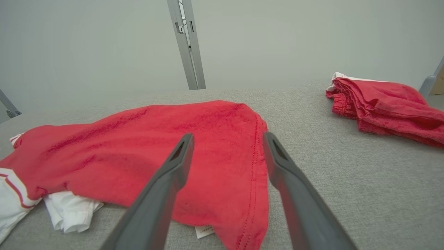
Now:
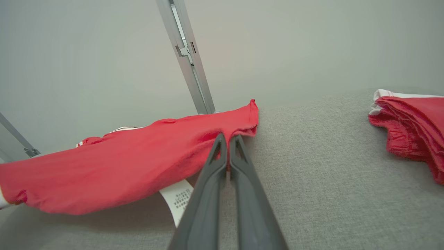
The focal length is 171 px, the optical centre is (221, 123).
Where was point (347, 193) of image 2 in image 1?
[299, 133]
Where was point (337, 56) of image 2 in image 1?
[316, 51]
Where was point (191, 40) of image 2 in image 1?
[191, 19]
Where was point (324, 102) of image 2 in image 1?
[297, 83]
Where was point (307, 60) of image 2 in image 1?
[291, 52]
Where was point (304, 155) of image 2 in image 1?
[275, 112]
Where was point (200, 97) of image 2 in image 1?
[193, 75]
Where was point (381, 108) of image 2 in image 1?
[334, 85]
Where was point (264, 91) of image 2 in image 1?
[251, 76]
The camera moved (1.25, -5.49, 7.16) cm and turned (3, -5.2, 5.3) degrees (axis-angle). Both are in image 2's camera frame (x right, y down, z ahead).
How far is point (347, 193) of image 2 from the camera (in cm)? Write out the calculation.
Same point in image 1: (299, 133)
Lens distortion: small
With the camera's turn undone = (299, 133) rotated by (-3, 5.2, -5.3) degrees = (320, 134)
Parallax in y = 134 - 193 = -59 px
Pixels from centre = 134 - 123 = 11 px
Depth = (focal length * move down - pixels from centre * move ahead) / parallax = (171 * (-5.49) - 11 * 7.16) / (-59) = (-938.79 - 78.76) / (-59) = -1017.55 / (-59) = 17.2 cm
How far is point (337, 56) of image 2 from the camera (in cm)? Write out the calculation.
Same point in image 1: (316, 51)
Lens distortion: small
With the camera's turn undone = (316, 51) rotated by (-3, 5.2, -5.3) degrees = (328, 48)
Parallax in x = 328 - 337 = -9 px, too small to triangulate
Estimated depth: about 55.1 cm
